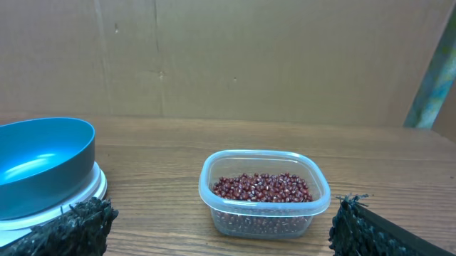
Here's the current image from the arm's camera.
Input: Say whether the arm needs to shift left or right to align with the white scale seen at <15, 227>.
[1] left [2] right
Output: [1]
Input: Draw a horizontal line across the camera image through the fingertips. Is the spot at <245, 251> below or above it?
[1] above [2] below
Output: [2]
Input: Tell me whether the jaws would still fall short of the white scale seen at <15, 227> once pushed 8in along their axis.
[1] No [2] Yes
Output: [1]
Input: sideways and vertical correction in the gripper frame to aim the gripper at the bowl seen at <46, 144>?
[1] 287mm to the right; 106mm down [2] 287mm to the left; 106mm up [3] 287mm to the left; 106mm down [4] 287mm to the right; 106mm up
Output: [3]
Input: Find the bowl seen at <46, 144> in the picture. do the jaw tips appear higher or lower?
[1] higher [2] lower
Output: [2]
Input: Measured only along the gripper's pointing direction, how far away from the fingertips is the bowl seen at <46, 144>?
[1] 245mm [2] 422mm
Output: [1]
